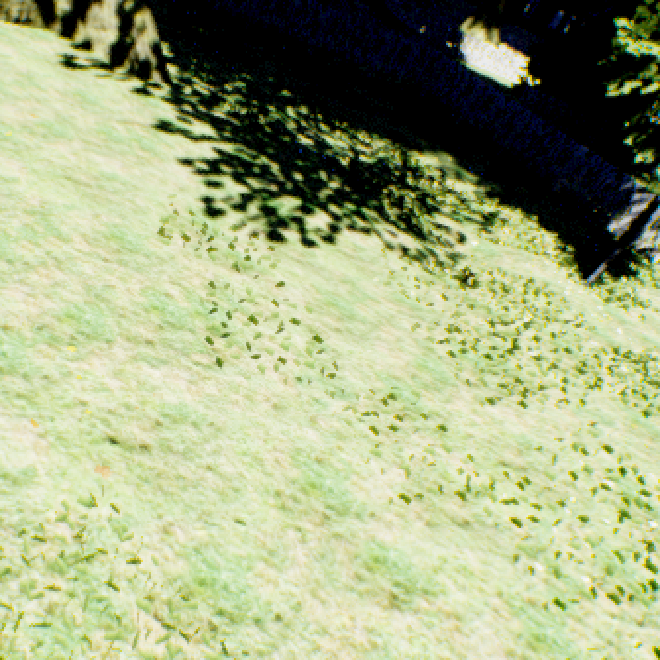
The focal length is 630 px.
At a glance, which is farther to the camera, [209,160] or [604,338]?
[604,338]

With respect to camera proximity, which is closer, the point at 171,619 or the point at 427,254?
the point at 171,619

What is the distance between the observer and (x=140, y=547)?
3758mm

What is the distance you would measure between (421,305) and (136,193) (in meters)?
4.12

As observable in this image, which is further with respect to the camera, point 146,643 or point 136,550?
point 136,550

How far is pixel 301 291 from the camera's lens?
7485 mm

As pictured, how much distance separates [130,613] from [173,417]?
5.52 ft

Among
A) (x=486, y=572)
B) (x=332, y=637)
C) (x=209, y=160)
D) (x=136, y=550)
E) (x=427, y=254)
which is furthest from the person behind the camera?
(x=427, y=254)

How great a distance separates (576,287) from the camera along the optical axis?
12702 mm

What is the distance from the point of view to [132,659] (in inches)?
126

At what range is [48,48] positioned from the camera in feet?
33.3

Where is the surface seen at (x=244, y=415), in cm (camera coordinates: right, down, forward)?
(-74, 72, 524)

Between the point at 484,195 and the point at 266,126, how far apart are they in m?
6.38

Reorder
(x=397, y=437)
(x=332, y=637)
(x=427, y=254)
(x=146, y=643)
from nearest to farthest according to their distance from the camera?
(x=146, y=643) < (x=332, y=637) < (x=397, y=437) < (x=427, y=254)

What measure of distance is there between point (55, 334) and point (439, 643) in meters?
3.64

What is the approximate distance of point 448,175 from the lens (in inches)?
664

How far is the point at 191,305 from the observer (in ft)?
20.2

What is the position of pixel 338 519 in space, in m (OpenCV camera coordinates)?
(0.04, 1.44, 4.84)

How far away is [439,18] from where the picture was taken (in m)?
54.2

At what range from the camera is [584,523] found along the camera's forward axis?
6374mm

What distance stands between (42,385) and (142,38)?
891cm

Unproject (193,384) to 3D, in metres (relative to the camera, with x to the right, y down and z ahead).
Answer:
(-1.18, 0.46, 5.22)

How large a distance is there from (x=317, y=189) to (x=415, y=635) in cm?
809
